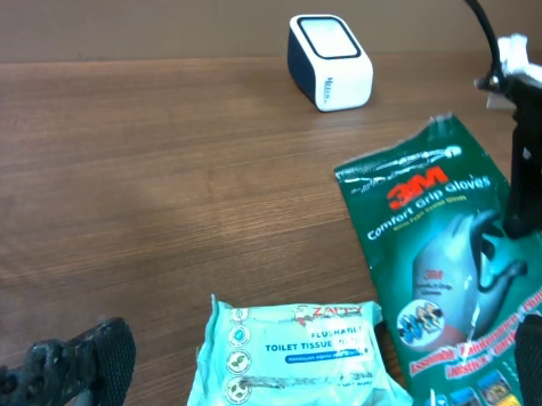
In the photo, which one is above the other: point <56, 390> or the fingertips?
The fingertips
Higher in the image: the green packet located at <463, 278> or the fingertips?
The green packet located at <463, 278>
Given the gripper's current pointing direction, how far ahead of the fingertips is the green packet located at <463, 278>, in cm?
13.9
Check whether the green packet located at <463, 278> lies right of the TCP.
Yes
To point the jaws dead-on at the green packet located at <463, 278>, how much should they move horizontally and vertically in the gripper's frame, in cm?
right: 9.7; down: 8.7
